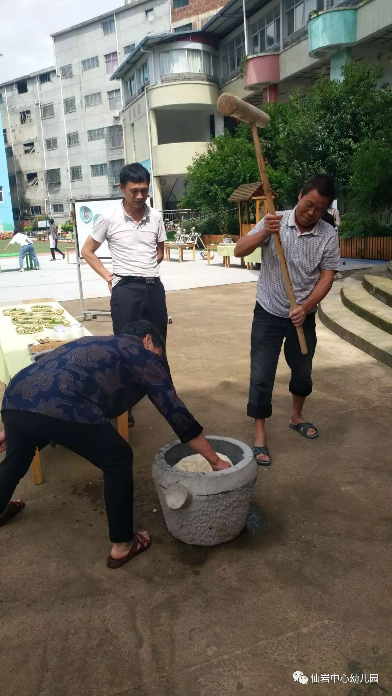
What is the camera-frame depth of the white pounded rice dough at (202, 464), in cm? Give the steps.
Edge pixels: (174, 465), (233, 466)
Actual span parallel to the image plane ≈ 31.2 cm
Span in the image = √((233 − 174)² + (466 − 465)²) = 59 px
Focal length ≈ 520 px
Depth = focal length × actual span ÷ span in the image = 520 × 31.2 ÷ 59 = 275.0 cm
